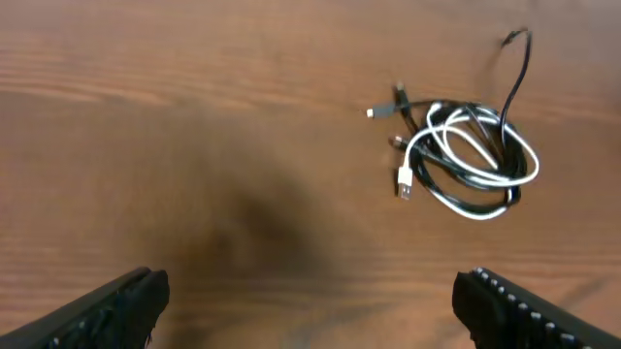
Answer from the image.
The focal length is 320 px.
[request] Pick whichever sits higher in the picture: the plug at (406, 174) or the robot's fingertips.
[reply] the plug at (406, 174)
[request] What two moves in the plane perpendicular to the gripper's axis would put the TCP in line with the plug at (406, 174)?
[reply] right by 82 millimetres, then down by 49 millimetres
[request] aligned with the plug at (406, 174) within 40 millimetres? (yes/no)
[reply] no
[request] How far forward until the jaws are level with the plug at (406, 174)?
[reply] 179 millimetres
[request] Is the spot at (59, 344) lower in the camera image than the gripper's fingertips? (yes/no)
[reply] yes
